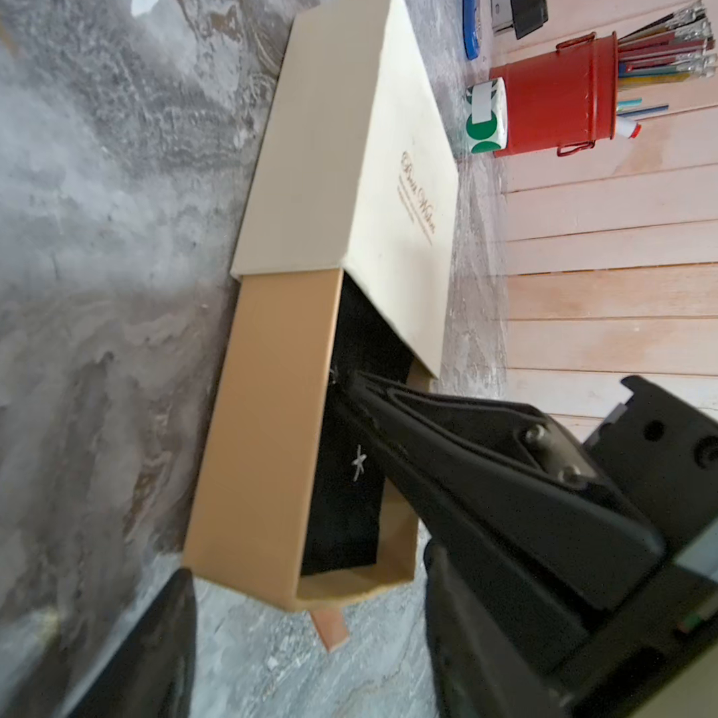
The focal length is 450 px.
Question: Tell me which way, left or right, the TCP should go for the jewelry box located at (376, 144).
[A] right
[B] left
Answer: [A] right

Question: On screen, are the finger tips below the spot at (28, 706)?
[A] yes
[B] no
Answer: [B] no

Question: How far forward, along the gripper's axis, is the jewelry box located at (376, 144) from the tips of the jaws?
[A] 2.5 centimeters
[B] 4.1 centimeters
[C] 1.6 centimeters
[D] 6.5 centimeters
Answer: [D] 6.5 centimeters

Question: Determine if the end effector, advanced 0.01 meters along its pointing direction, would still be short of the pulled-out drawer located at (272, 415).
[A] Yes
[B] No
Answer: [A] Yes

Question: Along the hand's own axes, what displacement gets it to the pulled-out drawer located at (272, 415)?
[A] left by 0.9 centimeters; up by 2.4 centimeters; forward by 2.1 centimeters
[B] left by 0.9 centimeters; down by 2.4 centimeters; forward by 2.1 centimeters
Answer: [A] left by 0.9 centimeters; up by 2.4 centimeters; forward by 2.1 centimeters

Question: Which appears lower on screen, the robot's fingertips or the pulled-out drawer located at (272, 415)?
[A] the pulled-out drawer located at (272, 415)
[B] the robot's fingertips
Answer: [B] the robot's fingertips

